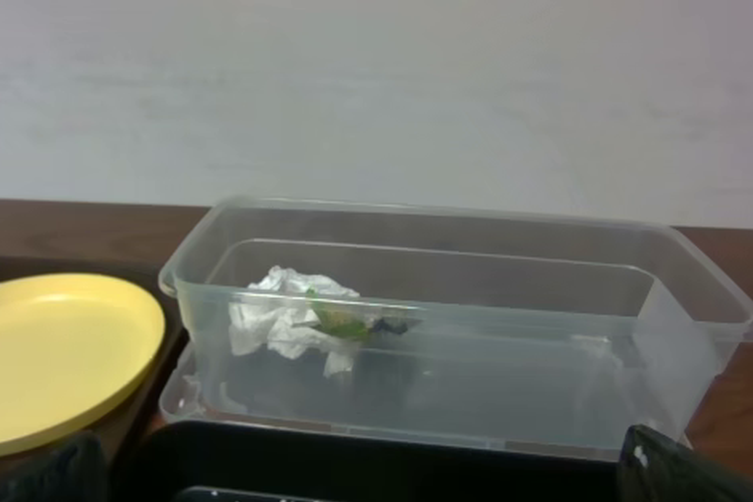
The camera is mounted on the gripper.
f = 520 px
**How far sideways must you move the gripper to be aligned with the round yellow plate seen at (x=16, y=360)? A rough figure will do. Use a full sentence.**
Laterally, the round yellow plate seen at (x=16, y=360) lies away from the gripper tips by 9 inches to the left.

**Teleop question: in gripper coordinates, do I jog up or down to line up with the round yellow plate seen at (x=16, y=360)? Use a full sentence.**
For pointing at the round yellow plate seen at (x=16, y=360), the required vertical shift in the gripper's own frame is down.

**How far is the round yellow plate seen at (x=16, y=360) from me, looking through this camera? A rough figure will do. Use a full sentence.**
Measured from the camera, the round yellow plate seen at (x=16, y=360) is 14 inches away.

